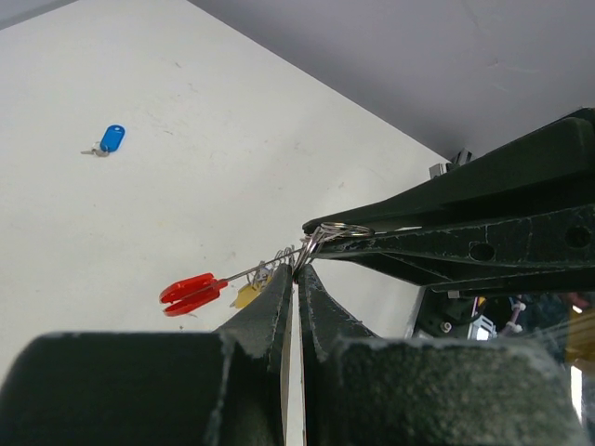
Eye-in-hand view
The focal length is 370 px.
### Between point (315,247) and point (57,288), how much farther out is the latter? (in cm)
19.2

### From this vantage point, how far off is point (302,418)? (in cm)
37.4

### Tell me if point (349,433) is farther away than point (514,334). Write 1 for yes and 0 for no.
0

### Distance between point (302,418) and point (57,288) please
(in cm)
28.5

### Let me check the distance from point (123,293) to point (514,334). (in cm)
51.8

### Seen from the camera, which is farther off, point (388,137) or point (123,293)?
point (388,137)

